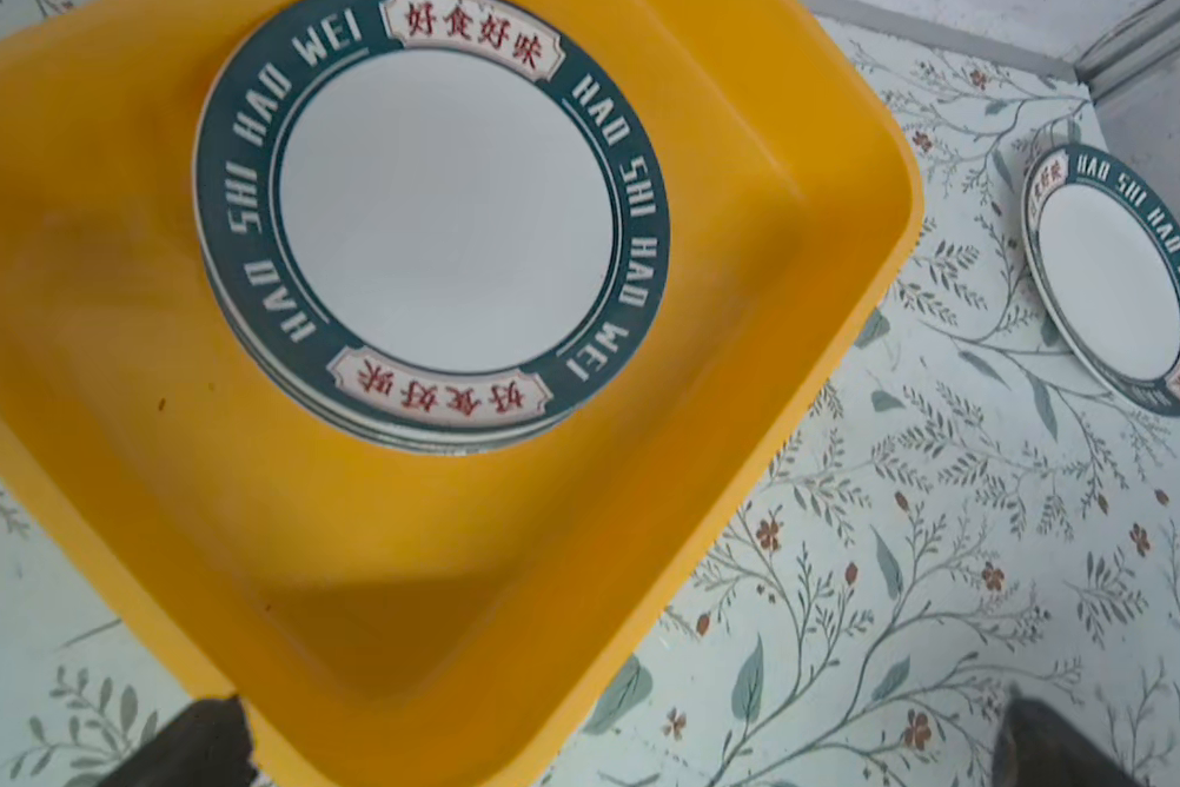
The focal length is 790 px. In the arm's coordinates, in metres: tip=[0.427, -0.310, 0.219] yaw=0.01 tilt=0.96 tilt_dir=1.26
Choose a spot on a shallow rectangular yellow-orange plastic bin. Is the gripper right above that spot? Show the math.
Shallow rectangular yellow-orange plastic bin: pixel (421, 604)
Where the gripper would land: (359, 703)
Gap right in the image ≈ 0.019 m
Gap up in the image ≈ 0.030 m
Image right, in the arm's axes = (cos(yaw), sin(yaw)) = (cos(0.01), sin(0.01)) = (1.000, 0.010)
Image up, in the arm's axes = (-sin(yaw), cos(yaw)) = (-0.010, 1.000)
Move = gap right * image right + gap up * image up = 0.019 * (1.000, 0.010) + 0.030 * (-0.010, 1.000) = (0.019, 0.030) m
New position = tip + move = (0.427, -0.310) + (0.019, 0.030) = (0.446, -0.280) m
Length of the move = sqrt(0.019^2 + 0.030^2) = 0.036 m
Lined up (within 0.02 m)? 0.036 >= 0.02, so no
